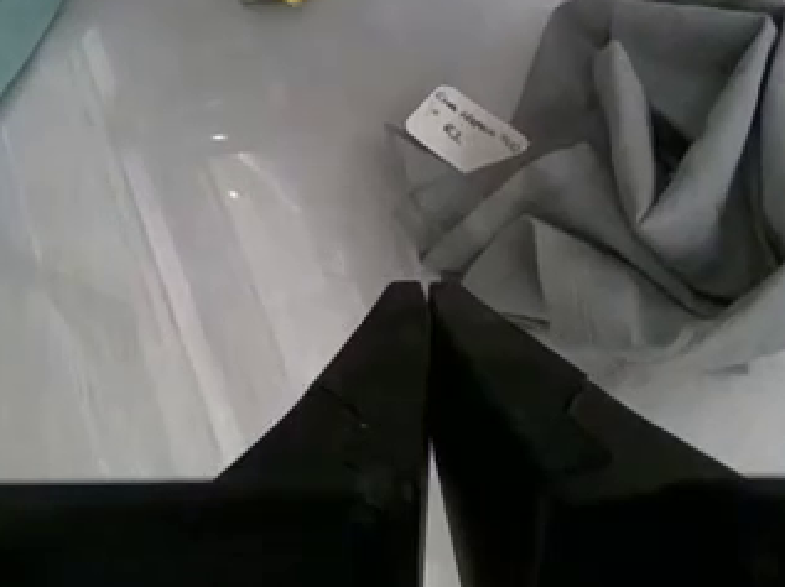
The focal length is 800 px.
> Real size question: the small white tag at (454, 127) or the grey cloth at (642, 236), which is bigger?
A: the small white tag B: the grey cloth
B
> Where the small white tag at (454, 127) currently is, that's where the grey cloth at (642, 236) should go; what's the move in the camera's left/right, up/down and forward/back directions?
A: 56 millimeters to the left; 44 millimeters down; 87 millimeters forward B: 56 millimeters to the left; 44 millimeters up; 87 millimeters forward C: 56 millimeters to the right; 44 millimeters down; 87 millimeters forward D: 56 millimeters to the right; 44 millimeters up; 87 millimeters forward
B
